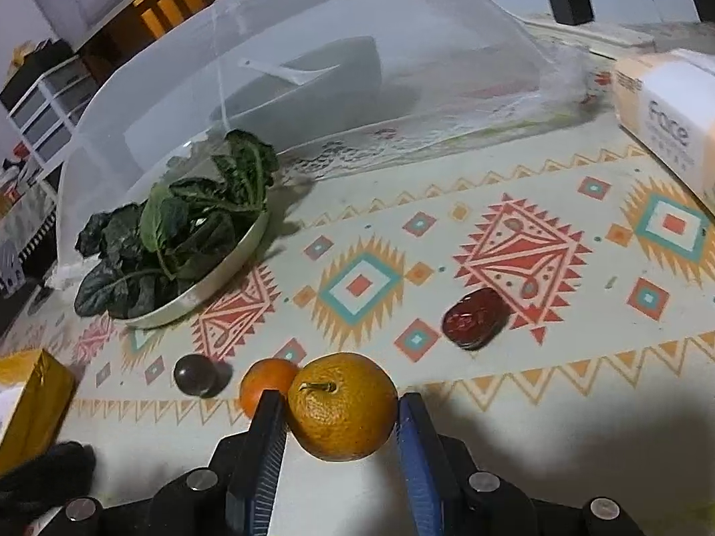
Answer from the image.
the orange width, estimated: 3.1 cm
